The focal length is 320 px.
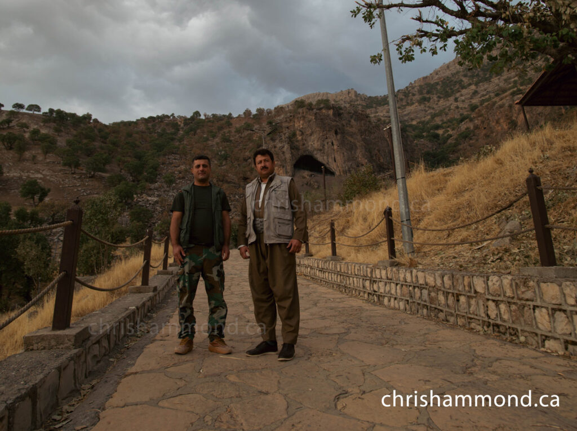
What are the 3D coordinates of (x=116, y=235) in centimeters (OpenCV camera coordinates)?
(-698, 80, 1308)

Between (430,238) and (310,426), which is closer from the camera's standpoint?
(310,426)

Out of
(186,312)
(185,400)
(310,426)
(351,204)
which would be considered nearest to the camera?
(310,426)

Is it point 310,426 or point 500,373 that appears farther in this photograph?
point 500,373

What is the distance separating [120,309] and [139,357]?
1242 millimetres

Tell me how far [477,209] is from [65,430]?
6.58 meters

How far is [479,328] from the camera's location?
3.40 meters

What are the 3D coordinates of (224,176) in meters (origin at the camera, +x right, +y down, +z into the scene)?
(-8.61, -5.31, 43.25)

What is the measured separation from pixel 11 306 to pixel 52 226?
2507 centimetres

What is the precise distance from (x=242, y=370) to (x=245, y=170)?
1710 inches

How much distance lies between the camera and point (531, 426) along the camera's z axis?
1.57 meters

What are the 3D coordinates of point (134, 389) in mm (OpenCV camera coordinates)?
(-1043, 1174, 2174)

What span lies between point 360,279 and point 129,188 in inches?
1511

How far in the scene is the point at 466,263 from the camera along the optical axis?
4.52m

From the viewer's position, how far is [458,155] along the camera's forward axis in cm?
3769

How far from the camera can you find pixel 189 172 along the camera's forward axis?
149ft

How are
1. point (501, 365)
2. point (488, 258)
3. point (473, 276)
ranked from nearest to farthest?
point (501, 365) < point (473, 276) < point (488, 258)

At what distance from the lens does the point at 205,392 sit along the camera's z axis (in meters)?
2.08

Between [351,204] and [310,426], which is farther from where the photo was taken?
[351,204]

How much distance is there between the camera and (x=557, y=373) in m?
2.24

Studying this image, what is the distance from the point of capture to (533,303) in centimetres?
283

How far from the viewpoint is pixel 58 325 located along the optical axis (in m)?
2.39

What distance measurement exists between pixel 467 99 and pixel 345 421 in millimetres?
63140
